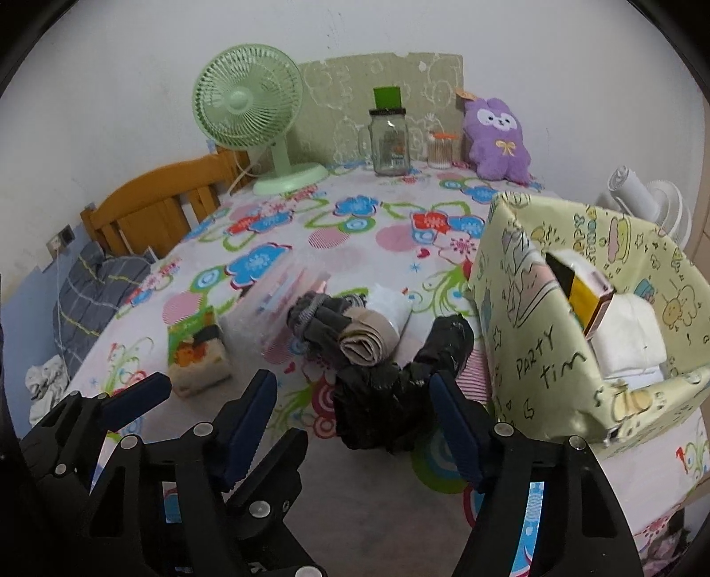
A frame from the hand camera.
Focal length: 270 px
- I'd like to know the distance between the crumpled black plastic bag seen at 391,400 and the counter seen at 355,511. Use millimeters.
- 68 mm.
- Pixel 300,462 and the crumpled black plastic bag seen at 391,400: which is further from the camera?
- The crumpled black plastic bag seen at 391,400.
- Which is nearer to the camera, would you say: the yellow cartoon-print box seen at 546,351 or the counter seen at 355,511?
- The yellow cartoon-print box.
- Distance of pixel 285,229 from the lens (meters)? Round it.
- 0.37 m.
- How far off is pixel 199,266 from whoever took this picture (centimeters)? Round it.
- 33 cm.
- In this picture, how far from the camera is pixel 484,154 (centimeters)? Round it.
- 43 cm.
